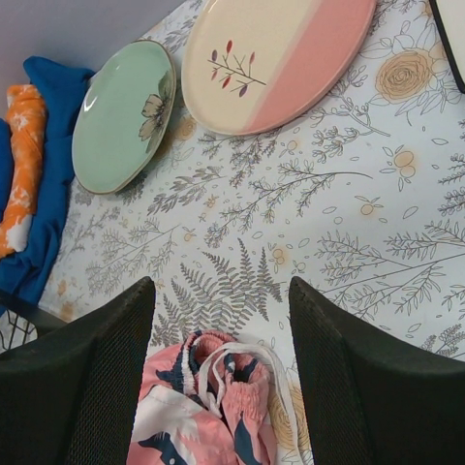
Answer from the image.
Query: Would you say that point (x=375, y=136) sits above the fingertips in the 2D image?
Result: Yes.
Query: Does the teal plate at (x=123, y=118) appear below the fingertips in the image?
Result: No.
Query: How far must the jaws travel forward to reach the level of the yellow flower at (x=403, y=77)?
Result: About 18.6 centimeters.
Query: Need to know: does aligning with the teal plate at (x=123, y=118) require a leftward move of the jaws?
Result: Yes.
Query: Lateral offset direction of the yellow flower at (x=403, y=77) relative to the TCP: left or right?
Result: Right.
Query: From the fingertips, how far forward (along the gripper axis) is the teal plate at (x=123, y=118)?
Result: About 34.3 centimeters.
